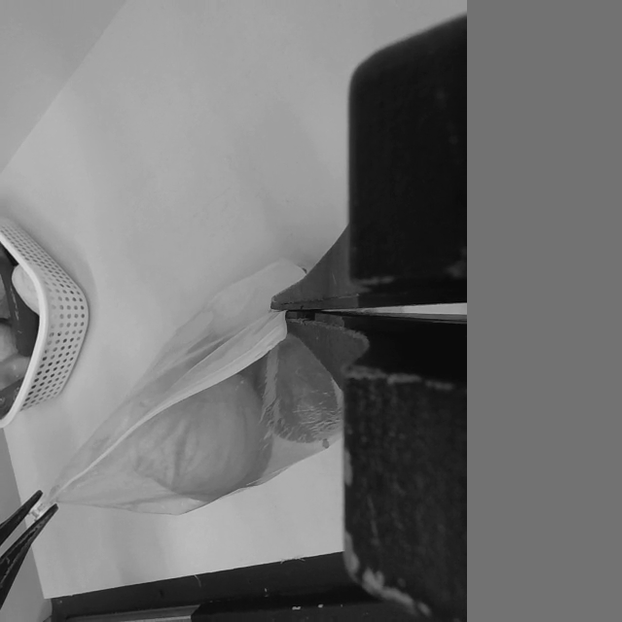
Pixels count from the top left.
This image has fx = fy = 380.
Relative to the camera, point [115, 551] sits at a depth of 51.2 cm.
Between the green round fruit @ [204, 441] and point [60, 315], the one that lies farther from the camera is point [60, 315].
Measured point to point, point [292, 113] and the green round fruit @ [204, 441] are 32.0 cm apart.
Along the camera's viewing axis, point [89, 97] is 54.1 cm out.
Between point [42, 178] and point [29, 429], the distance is 40.8 cm.
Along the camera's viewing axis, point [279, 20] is 37.9 cm out.
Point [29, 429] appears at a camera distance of 62.5 cm.
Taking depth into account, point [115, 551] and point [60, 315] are 32.6 cm apart.
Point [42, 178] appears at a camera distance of 60.5 cm.
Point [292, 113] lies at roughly 37.2 cm from the camera.
